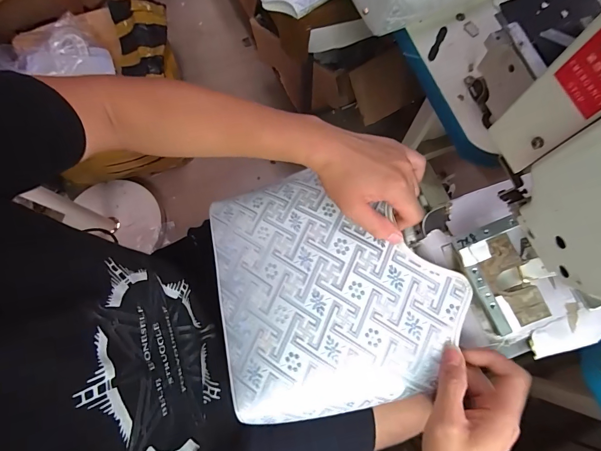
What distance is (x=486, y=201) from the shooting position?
0.379 meters

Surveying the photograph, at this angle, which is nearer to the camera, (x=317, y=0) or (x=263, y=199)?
(x=263, y=199)

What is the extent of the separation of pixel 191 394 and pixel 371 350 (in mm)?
189

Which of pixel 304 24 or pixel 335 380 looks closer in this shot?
pixel 335 380

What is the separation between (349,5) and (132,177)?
0.929 m

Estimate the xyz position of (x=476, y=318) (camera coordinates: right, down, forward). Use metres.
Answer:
(0.181, 0.095, 0.345)

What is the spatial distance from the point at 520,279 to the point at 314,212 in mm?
231

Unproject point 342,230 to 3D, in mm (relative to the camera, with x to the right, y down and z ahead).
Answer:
(48, 5, 376)

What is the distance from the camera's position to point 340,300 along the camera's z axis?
1.148 ft

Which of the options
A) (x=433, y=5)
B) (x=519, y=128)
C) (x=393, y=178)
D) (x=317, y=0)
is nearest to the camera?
(x=519, y=128)

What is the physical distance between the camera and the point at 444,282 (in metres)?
0.342

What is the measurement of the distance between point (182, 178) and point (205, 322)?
3.169 ft

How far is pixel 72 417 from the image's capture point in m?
0.213

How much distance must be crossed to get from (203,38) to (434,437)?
1.644 meters

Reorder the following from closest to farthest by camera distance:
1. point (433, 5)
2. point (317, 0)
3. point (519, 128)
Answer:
1. point (519, 128)
2. point (433, 5)
3. point (317, 0)

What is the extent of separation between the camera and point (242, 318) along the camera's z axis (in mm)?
369

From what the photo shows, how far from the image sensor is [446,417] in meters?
0.290

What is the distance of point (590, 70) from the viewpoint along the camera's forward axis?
181 millimetres

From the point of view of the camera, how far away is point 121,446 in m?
0.233

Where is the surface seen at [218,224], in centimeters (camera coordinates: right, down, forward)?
(-10.8, -0.2, 43.8)

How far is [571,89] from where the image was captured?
194mm

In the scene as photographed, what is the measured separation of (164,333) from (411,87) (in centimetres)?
102.3

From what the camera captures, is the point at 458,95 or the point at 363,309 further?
the point at 458,95
